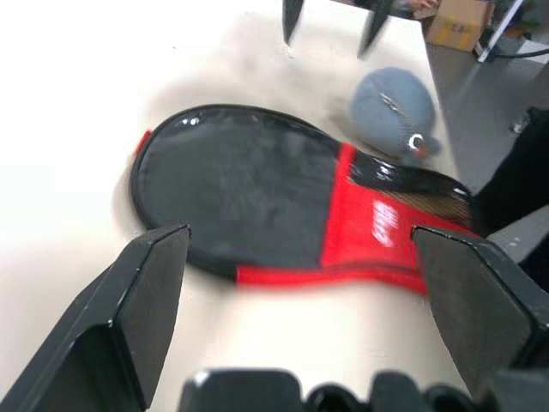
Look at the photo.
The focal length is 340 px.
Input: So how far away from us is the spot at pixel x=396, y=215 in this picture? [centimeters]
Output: Its depth is about 24.6 centimeters.
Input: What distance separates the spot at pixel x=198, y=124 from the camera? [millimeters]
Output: Maybe 282 millimeters.
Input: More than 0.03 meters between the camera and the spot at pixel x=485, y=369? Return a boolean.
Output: true
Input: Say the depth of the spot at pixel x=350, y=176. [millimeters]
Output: Roughly 266 millimeters.
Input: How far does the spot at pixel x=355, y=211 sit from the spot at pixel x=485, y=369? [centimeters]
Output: My estimate is 17.7 centimeters.
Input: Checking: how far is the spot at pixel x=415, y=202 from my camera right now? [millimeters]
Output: 257 millimeters or so.
